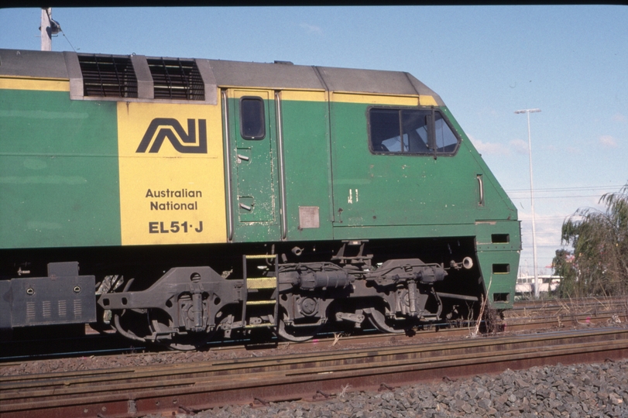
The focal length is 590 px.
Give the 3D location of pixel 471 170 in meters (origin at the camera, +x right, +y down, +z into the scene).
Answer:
(2.39, -0.58, 8.96)

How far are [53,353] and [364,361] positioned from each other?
16.2 ft

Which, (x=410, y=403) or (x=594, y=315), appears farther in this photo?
(x=594, y=315)

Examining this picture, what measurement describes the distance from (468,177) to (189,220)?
4.23 metres

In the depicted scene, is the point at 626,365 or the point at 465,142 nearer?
the point at 626,365

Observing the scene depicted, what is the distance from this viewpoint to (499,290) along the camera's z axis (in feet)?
28.5

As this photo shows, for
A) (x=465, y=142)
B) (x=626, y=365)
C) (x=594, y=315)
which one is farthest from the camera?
(x=594, y=315)

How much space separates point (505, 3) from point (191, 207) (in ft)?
18.2

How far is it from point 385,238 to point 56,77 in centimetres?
483

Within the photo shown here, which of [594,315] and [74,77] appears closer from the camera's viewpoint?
[74,77]

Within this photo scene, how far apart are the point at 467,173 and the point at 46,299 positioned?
6.03m

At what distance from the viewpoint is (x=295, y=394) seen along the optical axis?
5348 mm

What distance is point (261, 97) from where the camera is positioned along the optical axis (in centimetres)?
809

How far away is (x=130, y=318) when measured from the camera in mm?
8164

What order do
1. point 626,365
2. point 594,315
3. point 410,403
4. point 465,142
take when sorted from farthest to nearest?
point 594,315 > point 465,142 > point 626,365 > point 410,403

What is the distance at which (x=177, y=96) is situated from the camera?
25.5 ft

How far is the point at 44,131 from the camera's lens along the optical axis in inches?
280

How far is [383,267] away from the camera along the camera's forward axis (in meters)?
8.61

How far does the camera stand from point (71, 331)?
8.70m

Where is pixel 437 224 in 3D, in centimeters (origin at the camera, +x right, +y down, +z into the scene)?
(180, 22, 865)

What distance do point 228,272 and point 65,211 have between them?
306cm

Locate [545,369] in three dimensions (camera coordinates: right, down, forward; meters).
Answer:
(2.30, 1.59, 5.85)

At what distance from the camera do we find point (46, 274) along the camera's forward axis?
770cm
